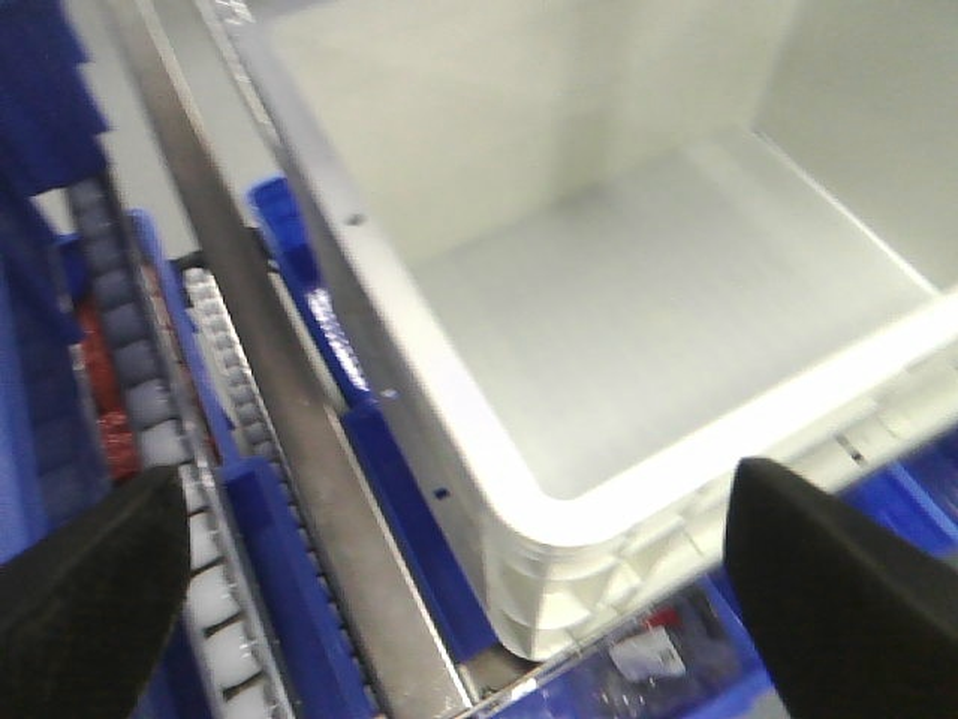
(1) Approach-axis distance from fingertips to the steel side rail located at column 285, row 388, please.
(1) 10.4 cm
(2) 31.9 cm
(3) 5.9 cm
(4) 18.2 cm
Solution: (2) 31.9 cm
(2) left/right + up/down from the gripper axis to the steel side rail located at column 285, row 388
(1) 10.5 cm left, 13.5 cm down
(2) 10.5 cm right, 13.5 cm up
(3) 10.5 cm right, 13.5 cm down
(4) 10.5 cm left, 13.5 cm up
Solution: (1) 10.5 cm left, 13.5 cm down
